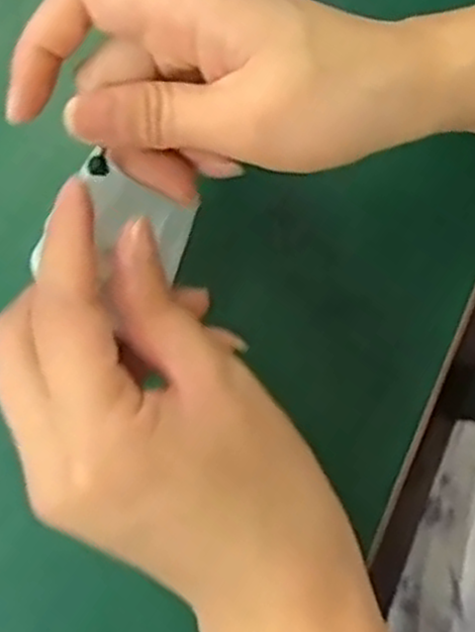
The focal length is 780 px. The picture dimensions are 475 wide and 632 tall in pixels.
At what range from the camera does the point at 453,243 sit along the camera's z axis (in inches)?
12.77

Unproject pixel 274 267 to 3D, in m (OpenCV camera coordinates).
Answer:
(0.016, -0.022, 0.327)

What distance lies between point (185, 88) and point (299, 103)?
3.8 centimetres

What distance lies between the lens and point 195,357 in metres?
0.230

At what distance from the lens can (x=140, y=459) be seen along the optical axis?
0.207m

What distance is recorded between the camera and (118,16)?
8.47 inches

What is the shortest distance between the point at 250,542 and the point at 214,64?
0.131 m

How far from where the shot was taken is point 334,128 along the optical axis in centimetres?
22.0

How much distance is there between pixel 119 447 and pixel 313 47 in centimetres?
11.8

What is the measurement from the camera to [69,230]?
0.227 metres

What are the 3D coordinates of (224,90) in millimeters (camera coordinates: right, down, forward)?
(-4, -66, 218)

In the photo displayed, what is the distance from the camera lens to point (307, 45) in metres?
0.210

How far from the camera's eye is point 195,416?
218mm

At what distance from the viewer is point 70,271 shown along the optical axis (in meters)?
0.219

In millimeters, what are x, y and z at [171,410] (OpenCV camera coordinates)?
(-17, 23, 218)
